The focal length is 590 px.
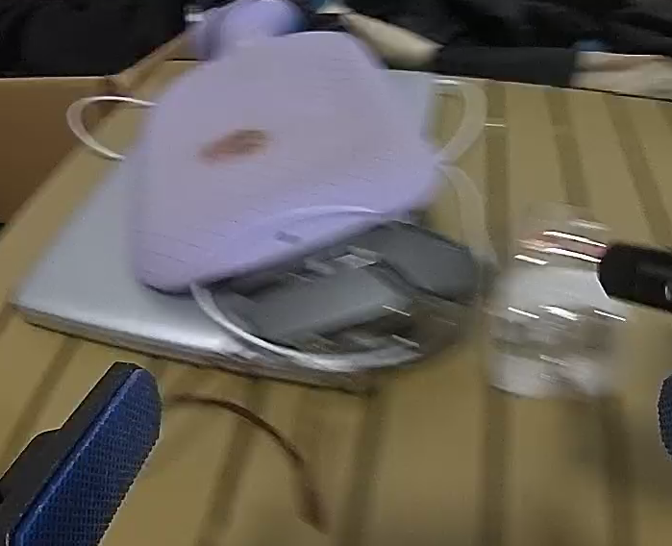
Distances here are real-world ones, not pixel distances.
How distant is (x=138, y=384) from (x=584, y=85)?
55.9 cm

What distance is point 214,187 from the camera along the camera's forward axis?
0.329 m

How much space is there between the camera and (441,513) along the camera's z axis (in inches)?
9.49

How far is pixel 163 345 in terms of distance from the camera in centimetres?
29.5

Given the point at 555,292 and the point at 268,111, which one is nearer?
the point at 555,292

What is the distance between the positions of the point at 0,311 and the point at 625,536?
36.3 cm

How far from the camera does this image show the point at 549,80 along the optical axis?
0.545 metres

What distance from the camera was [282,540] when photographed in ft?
0.774

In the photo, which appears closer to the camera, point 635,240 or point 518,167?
point 635,240

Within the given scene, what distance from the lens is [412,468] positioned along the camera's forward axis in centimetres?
25.9

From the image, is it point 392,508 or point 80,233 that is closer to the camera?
point 392,508

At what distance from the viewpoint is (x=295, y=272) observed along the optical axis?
0.272 m

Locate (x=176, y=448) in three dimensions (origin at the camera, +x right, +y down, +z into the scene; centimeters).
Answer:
(-7.7, 8.5, 26.9)

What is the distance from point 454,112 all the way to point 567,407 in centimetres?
29.5

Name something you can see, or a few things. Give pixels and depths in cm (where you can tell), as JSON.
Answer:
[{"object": "thin brown cord", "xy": [308, 492]}, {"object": "lilac case", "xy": [283, 158], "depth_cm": 33.4}, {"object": "silver laptop", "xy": [105, 297], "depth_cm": 31.2}]

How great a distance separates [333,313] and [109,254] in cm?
15.6

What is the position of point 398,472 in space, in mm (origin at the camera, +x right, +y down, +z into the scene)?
(26, 91, 258)

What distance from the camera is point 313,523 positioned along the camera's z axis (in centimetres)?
24.1
